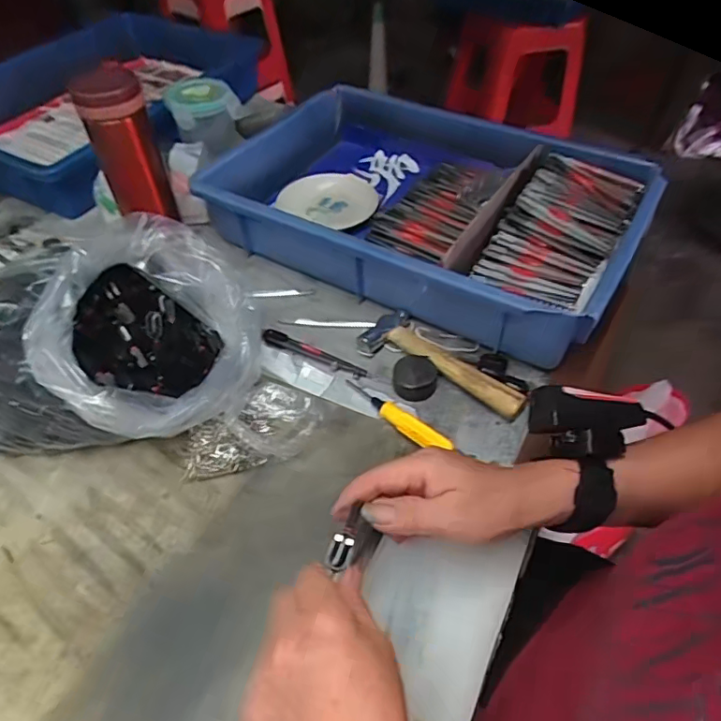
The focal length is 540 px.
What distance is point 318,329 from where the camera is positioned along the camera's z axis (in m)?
0.54

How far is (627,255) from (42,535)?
52.9cm

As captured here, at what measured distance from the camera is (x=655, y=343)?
1.41 m

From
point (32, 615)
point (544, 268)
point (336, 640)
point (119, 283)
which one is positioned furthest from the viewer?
point (544, 268)

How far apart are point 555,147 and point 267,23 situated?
2.33 metres

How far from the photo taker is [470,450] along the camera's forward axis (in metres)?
0.45

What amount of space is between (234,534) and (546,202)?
446 mm

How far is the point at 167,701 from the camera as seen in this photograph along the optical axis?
32.8 cm

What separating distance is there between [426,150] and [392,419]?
42.5 centimetres

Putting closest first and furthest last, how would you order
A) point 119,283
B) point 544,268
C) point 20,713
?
point 20,713 < point 119,283 < point 544,268

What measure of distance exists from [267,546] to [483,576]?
0.505 feet

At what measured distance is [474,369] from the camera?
1.564 ft

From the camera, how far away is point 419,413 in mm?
467

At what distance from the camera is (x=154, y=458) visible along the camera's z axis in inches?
17.33

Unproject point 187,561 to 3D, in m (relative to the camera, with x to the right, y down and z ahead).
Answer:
(-0.123, 0.143, 0.385)

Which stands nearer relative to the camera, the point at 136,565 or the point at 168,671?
the point at 168,671

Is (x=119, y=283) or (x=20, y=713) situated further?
(x=119, y=283)

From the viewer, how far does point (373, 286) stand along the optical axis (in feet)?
1.74

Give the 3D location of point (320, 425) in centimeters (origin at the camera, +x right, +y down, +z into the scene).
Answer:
(-3.3, 5.4, 45.1)

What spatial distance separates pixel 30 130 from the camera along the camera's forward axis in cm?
80.0

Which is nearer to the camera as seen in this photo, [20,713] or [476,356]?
[20,713]

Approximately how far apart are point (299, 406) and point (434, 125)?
1.527 feet

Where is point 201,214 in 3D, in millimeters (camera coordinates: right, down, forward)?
(-196, -180, 667)
